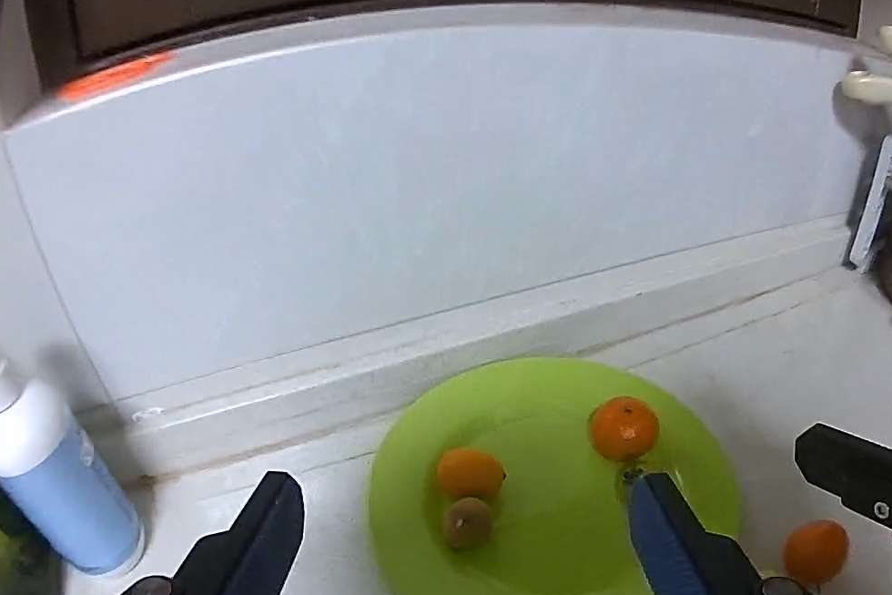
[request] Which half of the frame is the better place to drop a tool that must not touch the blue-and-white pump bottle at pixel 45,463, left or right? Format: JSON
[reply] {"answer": "right"}
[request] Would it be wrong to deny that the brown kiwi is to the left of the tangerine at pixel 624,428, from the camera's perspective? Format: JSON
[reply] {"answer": "yes"}
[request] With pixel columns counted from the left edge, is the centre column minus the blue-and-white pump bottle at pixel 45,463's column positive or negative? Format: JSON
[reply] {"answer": "positive"}
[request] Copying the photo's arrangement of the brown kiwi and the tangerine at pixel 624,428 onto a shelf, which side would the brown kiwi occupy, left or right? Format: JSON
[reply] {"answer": "left"}
